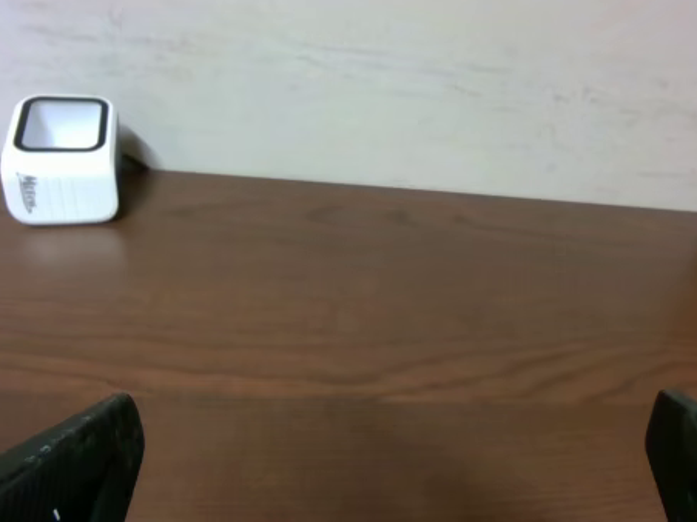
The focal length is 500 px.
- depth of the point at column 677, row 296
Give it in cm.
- about 45.8 cm
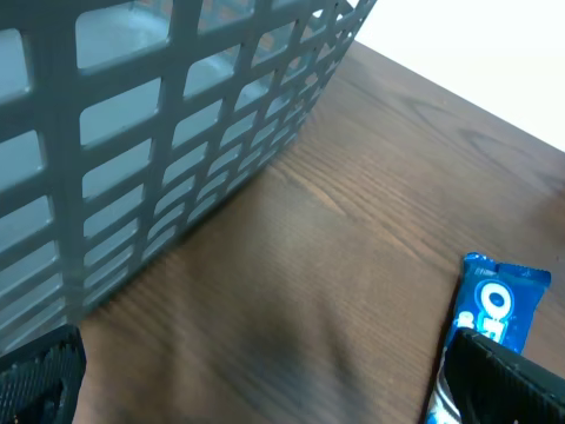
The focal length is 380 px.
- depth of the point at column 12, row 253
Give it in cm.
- about 9.9 cm
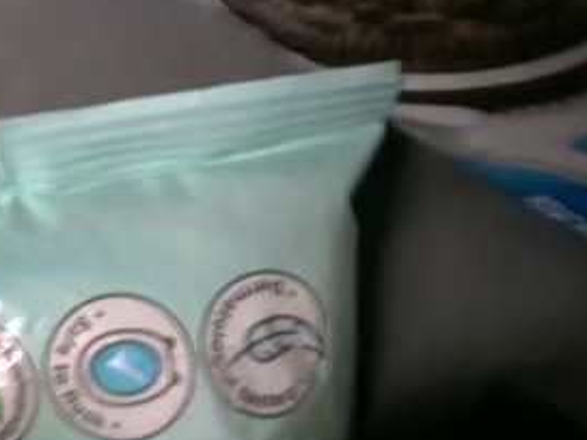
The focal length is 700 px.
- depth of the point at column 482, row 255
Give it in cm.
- about 9.4 cm
